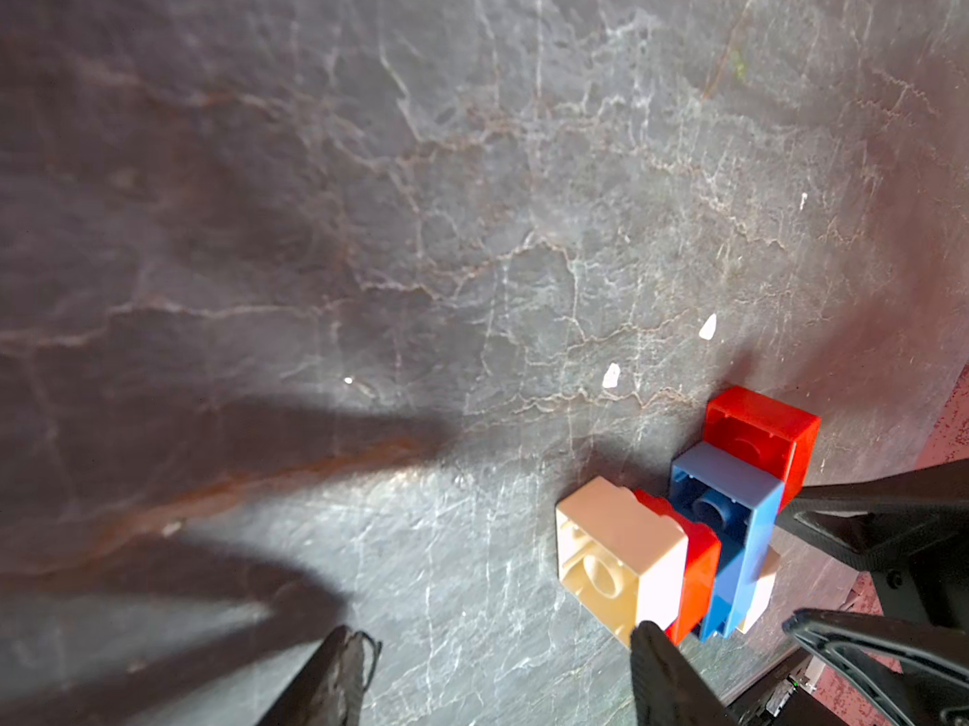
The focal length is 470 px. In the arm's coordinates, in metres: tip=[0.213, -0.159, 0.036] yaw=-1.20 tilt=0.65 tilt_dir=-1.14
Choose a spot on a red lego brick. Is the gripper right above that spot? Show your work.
Red lego brick: pixel (758, 429)
Going straight down, the gripper lands at: (431, 567)
Offset right in the picture: about 0.119 m
Offset up in the picture: about 0.005 m
Picture right, in the arm's axes = (cos(yaw), sin(yaw)) = (cos(-1.20), sin(-1.20)) = (0.362, -0.932)
Picture up, in the arm's axes = (-sin(yaw), cos(yaw)) = (0.932, 0.362)
Move = offset right * picture right + offset up * picture up = 0.119 * (0.362, -0.932) + 0.005 * (0.932, 0.362) = (0.048, -0.109) m
New position = tip + move = (0.213, -0.159) + (0.048, -0.109) = (0.261, -0.268) m
Length of the move = sqrt(0.048^2 + (-0.109)^2) = 0.119 m
Lined up (within 0.02 m)? 0.119 >= 0.02, so no
